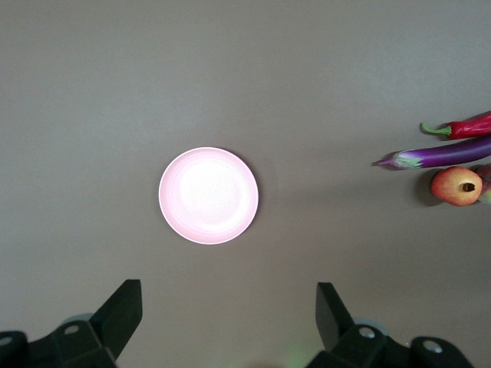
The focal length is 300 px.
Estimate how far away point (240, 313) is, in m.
0.663
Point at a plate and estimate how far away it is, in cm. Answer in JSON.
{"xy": [209, 195], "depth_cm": 60.6}
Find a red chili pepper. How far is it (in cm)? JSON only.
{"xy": [476, 126], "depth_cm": 54.4}
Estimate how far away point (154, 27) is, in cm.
55.5
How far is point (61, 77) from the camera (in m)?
0.574
